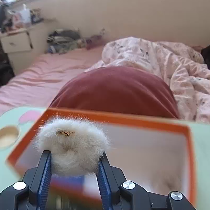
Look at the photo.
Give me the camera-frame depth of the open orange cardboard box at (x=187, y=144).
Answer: It's roughly 8.1 inches from the lens.
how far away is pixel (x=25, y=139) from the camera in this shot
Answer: The depth is 8.6 inches.
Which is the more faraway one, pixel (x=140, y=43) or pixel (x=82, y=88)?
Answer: The more distant is pixel (x=140, y=43).
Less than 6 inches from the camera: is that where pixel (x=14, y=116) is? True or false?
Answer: False
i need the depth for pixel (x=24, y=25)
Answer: Its depth is about 45.7 inches.
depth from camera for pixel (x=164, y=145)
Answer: The camera is 9.9 inches from pixel (x=164, y=145).
